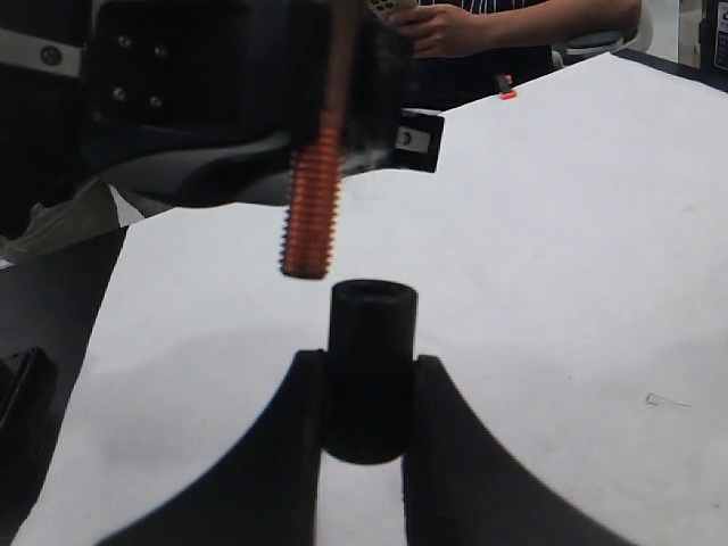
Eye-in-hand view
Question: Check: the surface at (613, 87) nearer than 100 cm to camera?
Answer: yes

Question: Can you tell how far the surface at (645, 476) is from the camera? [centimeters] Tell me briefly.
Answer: It's roughly 24.3 cm from the lens.

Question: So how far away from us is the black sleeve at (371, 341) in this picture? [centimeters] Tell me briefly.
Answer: Approximately 10.9 cm.

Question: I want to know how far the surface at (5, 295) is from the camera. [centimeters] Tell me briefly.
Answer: 61.0 cm or so.

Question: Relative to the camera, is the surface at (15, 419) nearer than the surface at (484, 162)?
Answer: yes

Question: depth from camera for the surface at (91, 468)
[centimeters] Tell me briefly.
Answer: The camera is 35.1 cm from the surface at (91, 468).

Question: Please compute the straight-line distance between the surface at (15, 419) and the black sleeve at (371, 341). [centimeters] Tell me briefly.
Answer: It comes to 40.6 cm.

